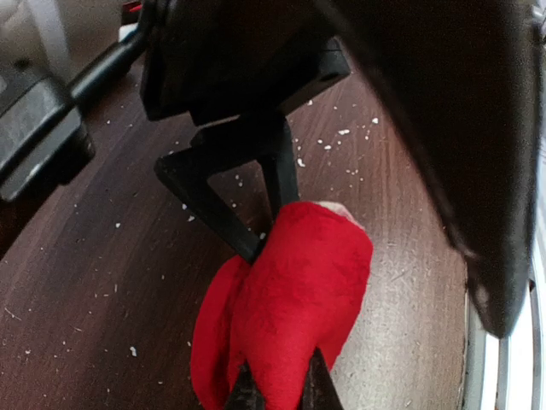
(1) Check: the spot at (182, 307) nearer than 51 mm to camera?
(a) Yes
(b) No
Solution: b
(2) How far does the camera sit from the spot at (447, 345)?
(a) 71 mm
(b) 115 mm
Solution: b
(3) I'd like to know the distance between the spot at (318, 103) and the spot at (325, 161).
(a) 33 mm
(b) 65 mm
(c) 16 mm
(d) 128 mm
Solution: b
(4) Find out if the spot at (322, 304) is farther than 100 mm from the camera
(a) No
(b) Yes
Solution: a
